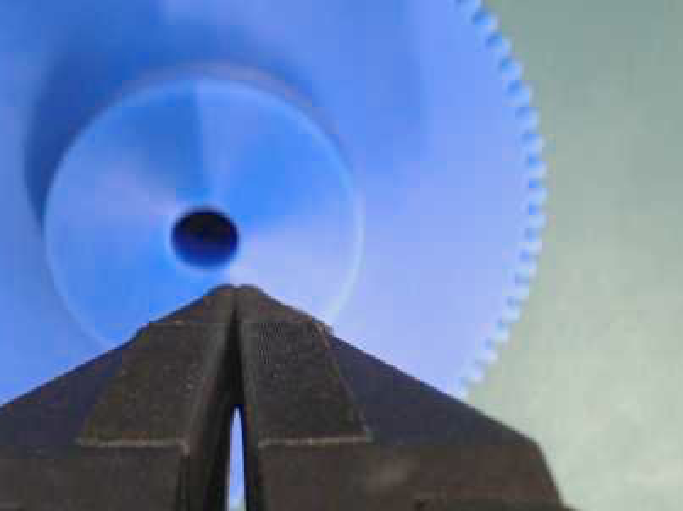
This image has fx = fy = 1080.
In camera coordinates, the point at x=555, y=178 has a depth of 0.22 metres.
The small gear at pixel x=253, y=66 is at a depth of 0.20 metres.
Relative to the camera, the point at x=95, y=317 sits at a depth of 0.20 metres.
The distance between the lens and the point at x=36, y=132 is 0.20 metres.
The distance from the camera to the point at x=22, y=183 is 0.20 metres.
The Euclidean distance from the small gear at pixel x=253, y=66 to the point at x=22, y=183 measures 0.05 metres.
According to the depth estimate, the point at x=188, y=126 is 0.19 metres from the camera.
